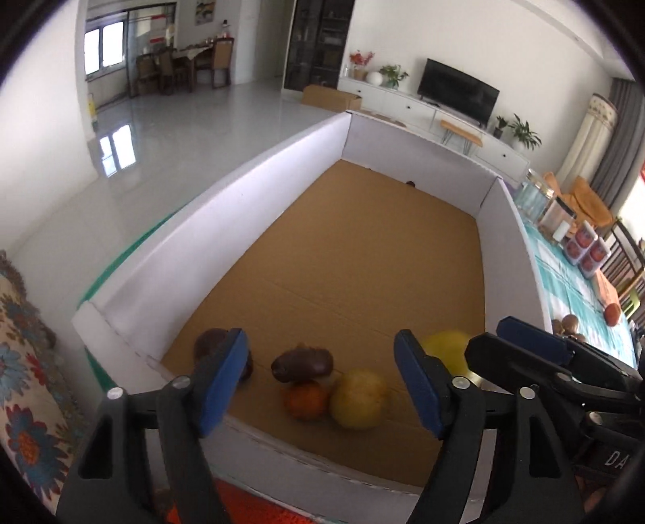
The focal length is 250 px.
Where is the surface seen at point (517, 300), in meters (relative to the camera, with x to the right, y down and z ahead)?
(0.205, 0.034, 0.197)

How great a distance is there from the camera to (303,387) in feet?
0.521

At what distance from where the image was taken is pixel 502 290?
0.769 feet

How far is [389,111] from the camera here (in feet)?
7.674

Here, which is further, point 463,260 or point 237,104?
point 237,104

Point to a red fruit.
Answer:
[614, 313]

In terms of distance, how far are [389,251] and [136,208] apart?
132.1 cm

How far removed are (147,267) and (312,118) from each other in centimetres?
251.7

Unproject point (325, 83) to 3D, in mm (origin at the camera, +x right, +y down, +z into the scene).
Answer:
(69, -2279, 2489)

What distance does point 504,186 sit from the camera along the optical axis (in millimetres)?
315

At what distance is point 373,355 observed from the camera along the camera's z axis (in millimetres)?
210

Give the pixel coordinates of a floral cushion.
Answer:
(24,363)

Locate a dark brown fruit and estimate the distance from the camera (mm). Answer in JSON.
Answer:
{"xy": [302, 365], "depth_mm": 145}

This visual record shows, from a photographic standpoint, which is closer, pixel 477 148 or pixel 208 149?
pixel 208 149

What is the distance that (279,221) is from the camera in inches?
11.83

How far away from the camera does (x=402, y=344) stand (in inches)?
4.15

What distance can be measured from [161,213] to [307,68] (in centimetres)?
270.6

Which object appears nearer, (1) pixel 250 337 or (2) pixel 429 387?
(2) pixel 429 387

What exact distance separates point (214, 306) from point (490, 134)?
2.993 metres

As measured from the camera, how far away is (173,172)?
4.210 ft

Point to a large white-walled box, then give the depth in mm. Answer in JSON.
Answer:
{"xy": [226, 210], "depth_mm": 193}

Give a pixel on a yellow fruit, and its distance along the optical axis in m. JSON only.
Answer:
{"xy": [359, 399], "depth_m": 0.147}
